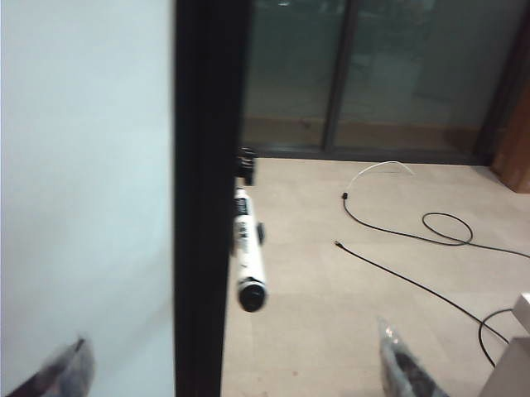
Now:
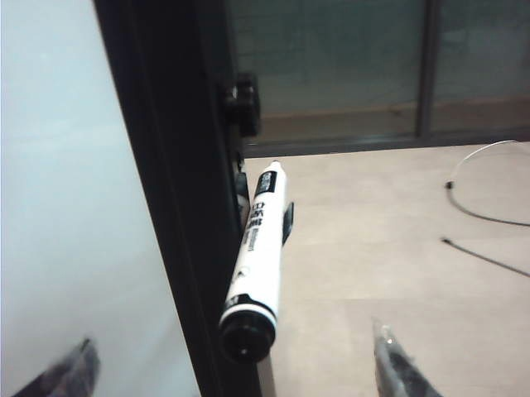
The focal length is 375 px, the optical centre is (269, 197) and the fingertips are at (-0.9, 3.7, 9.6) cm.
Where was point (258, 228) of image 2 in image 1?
[247, 239]
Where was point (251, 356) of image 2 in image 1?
[255, 309]
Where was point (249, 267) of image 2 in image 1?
[248, 262]
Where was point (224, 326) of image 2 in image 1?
[242, 292]
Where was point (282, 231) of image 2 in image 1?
[258, 240]
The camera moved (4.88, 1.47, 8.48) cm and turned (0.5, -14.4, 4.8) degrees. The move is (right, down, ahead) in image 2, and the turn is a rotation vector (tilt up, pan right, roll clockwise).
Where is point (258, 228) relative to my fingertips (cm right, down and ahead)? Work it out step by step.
In image 1: (247, 239)
Lens distortion: small
With the camera's turn undone = (247, 239) rotated by (-0.5, 14.4, -4.8) degrees = (346, 241)
Shift in x = 346 - 258 = 88 px
Pixels from centre = 346 - 269 = 77 px
Depth = (focal length · move right - pixels from centre · move ahead) / shift = (375 · 4.88 - 77 · 8.48) / 88 = (1830 - 652.96) / 88 = 1177.04 / 88 = 13.4 cm
Right of the camera = (x - centre x) · depth / focal length = (258 - 269) · 13.4 / 375 = -0.4 cm
Down from the camera = (y - centre y) · depth / focal length = (228 - 197) · 13.4 / 375 = 1.1 cm
From the fingertips = (right, down, depth) - fingertips = (-0.4, 1.1, 13.4) - (-0.9, 3.7, 9.6) = (0.5, -2.6, 3.8) cm
Is that point where the fingertips would close? no
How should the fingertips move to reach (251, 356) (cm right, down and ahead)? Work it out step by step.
In image 1: (255, 309)
Lens distortion: small
With the camera's turn undone = (255, 309) rotated by (-0.5, 14.4, -4.8) degrees = (360, 312)
Shift in x = 360 - 251 = 109 px
Pixels from centre = 360 - 269 = 91 px
Depth = (focal length · move right - pixels from centre · move ahead) / shift = (375 · 4.88 - 91 · 8.48) / 109 = (1830 - 771.68) / 109 = 1058.32 / 109 = 9.7 cm
Right of the camera = (x - centre x) · depth / focal length = (251 - 269) · 9.7 / 375 = -0.5 cm
Down from the camera = (y - centre y) · depth / focal length = (356 - 197) · 9.7 / 375 = 4.1 cm
From the fingertips = (right, down, depth) - fingertips = (-0.5, 4.1, 9.7) - (-0.9, 3.7, 9.6) = (0.4, 0.4, 0.1) cm
Is that point where the fingertips would close? yes
